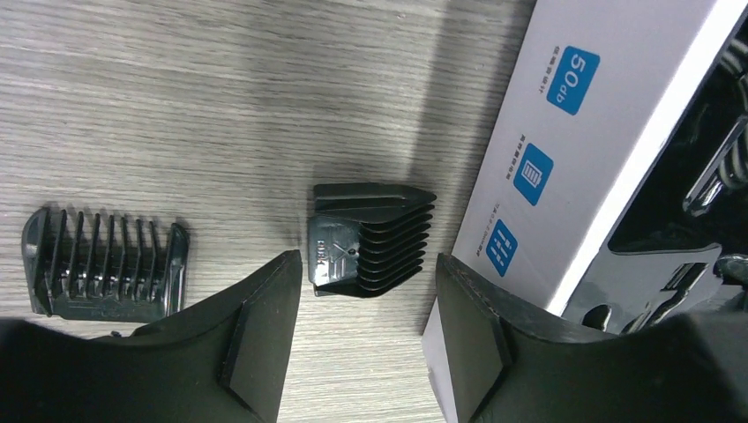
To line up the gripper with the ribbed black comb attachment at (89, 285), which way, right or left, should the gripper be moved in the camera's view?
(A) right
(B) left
B
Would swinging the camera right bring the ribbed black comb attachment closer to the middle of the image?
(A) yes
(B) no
B
